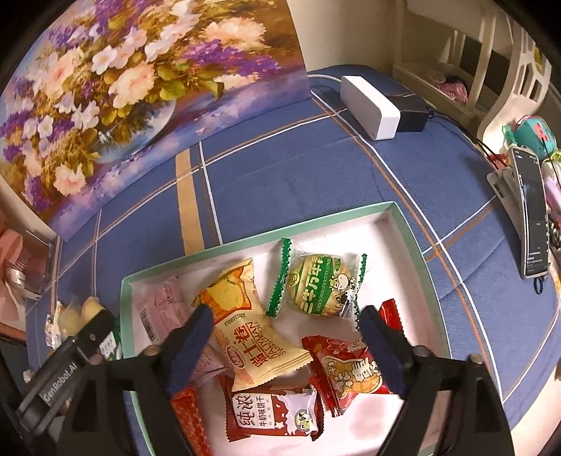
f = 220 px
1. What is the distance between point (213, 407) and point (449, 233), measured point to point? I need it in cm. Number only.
28.9
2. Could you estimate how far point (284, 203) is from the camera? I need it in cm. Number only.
21.8
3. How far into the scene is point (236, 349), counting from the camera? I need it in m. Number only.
0.132
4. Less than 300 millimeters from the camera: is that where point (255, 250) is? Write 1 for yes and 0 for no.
1
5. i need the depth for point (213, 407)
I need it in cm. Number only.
15.3
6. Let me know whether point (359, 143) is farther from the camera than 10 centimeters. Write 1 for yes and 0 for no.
1
